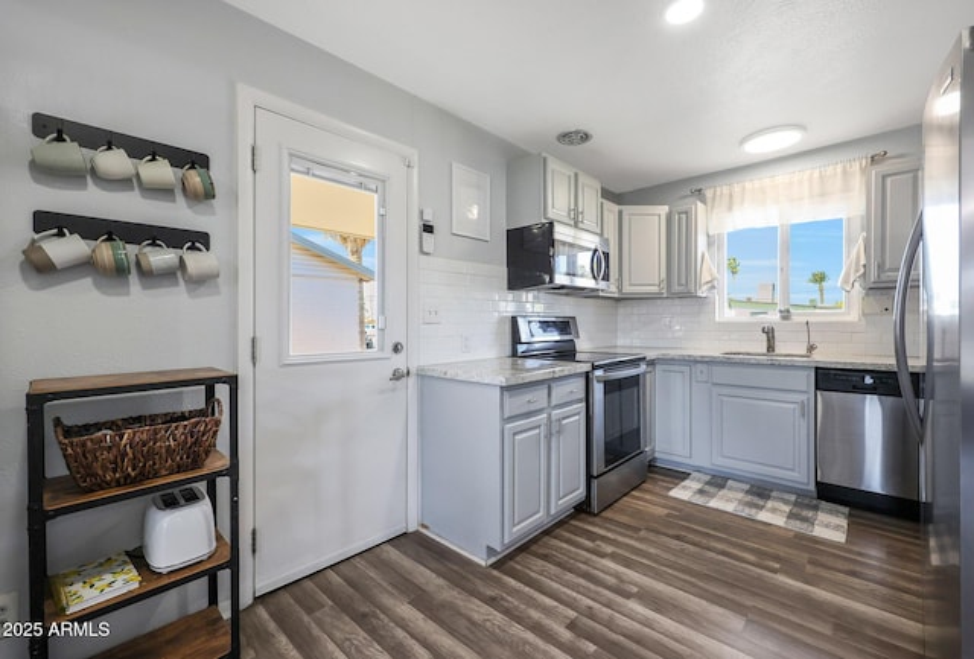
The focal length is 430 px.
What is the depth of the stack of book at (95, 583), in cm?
127.3
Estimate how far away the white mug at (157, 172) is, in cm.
151.4
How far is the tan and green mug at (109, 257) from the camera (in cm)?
141.0
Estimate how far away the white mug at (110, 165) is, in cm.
142.8
